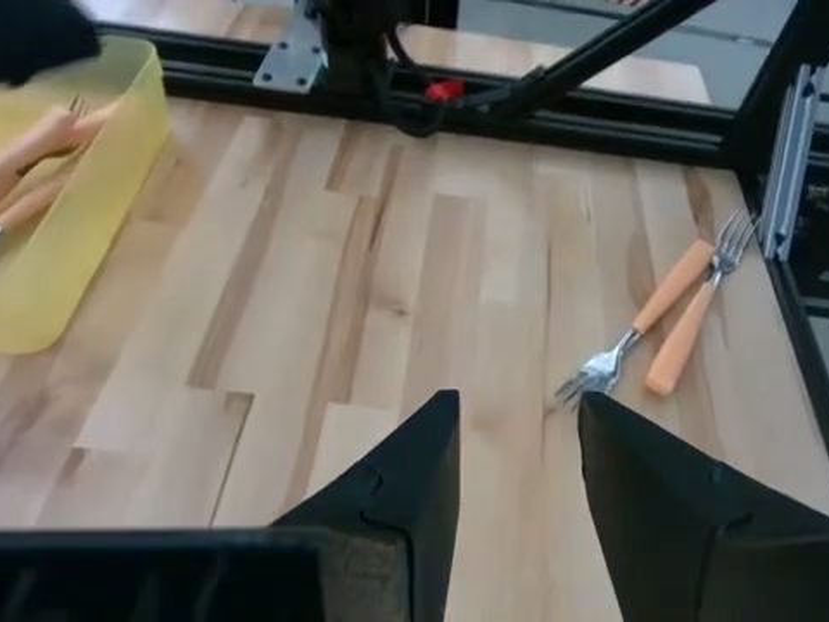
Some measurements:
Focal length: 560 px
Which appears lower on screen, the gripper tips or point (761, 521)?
Point (761, 521).
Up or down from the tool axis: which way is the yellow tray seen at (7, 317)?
down
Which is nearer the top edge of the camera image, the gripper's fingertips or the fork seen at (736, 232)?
The fork seen at (736, 232).
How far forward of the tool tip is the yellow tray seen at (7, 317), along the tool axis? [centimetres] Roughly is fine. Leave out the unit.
19
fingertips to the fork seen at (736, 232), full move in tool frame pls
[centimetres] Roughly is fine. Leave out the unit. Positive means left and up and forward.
-21, -4, 37
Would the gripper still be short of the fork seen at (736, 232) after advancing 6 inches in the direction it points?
Yes.
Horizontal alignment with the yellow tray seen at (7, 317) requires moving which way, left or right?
left
